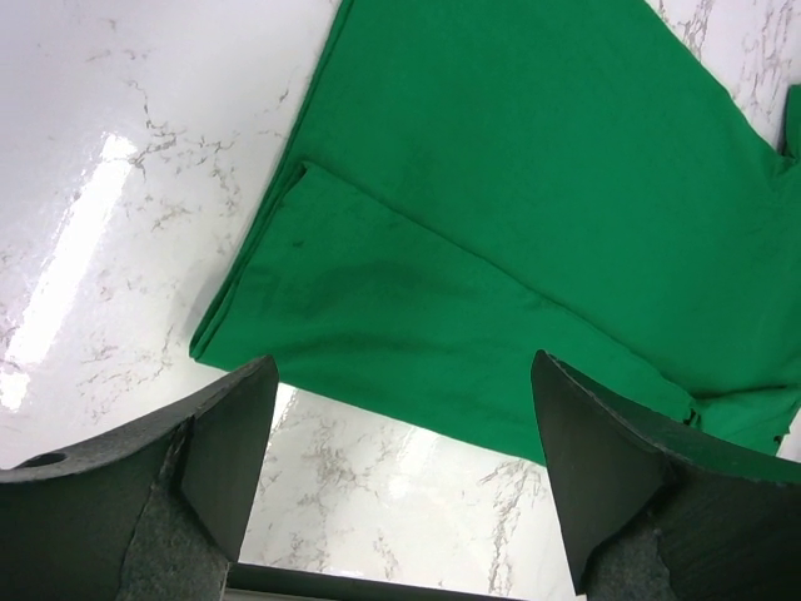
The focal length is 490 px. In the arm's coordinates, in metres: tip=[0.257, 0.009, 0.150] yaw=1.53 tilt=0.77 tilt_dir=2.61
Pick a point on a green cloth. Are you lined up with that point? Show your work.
Green cloth: at (513, 178)
Going straight down, the gripper lands at: (302, 286)
Offset right in the image ≈ 0.138 m
Offset up in the image ≈ 0.059 m
Image right, in the arm's axes = (cos(yaw), sin(yaw)) = (cos(1.53), sin(1.53)) = (0.041, 0.999)
Image up, in the arm's axes = (-sin(yaw), cos(yaw)) = (-0.999, 0.041)
Move = offset right * image right + offset up * image up = 0.138 * (0.041, 0.999) + 0.059 * (-0.999, 0.041) = (-0.053, 0.140) m
Target = tip + move = (0.257, 0.009) + (-0.053, 0.140) = (0.204, 0.149) m
Length of the move = sqrt((-0.053)^2 + 0.140^2) = 0.150 m
Lined up (within 0.02 m)? 0.150 >= 0.02, so no
